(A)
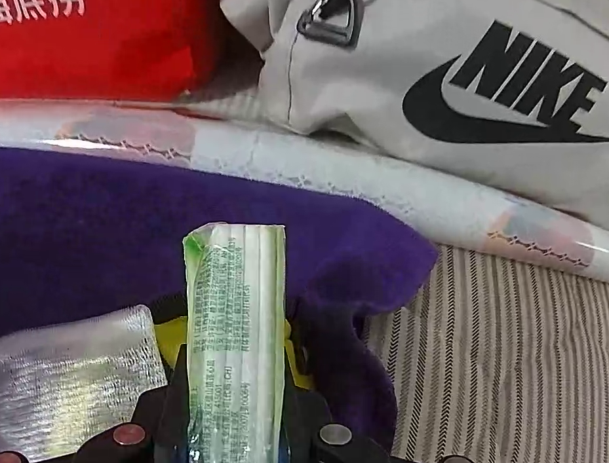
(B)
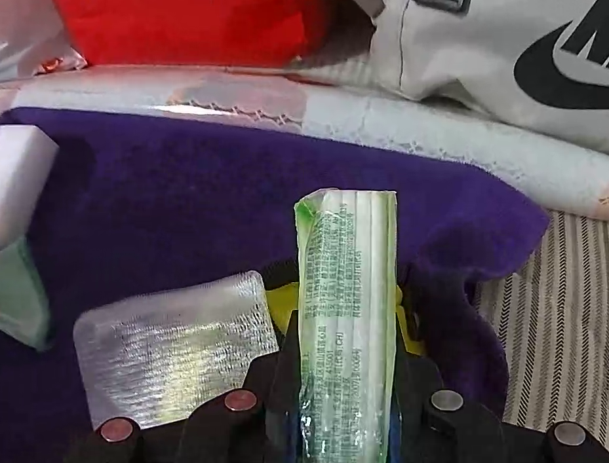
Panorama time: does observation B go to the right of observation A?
No

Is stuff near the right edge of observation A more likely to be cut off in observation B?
Yes

